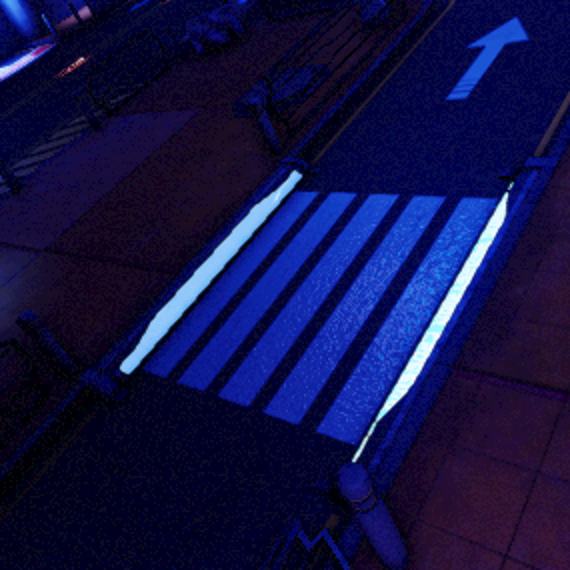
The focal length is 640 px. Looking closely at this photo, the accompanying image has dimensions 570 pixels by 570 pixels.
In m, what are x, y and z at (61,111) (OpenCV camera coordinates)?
(-7.15, -5.59, 19.60)

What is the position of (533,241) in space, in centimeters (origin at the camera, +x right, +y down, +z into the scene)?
(265, -51, 702)

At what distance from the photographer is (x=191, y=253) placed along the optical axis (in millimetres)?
9558

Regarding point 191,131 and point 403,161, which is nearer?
point 403,161

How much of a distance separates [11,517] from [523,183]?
7.04 metres

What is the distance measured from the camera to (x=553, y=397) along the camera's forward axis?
5.57m

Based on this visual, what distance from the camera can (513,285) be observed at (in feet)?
21.8

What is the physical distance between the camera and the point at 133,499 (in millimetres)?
6714

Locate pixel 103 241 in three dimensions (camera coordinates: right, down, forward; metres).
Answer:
(-3.20, -0.81, 11.00)

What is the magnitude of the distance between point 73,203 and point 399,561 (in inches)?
401

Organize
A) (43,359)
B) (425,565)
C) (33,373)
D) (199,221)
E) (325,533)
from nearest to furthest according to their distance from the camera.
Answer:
(325,533)
(425,565)
(33,373)
(43,359)
(199,221)

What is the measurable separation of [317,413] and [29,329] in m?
3.74

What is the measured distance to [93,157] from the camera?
572 inches

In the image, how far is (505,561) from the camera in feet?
15.7

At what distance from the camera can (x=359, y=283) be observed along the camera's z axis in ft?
25.9

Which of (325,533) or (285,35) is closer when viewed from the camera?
(325,533)

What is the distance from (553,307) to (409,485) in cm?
224

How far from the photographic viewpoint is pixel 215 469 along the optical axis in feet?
21.7

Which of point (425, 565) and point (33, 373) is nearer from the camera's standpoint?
point (425, 565)

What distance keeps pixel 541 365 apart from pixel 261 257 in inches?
171

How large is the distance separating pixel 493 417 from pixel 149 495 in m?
3.46

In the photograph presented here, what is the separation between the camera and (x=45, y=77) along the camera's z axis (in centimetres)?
2463

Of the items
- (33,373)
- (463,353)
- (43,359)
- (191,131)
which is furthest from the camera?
(191,131)
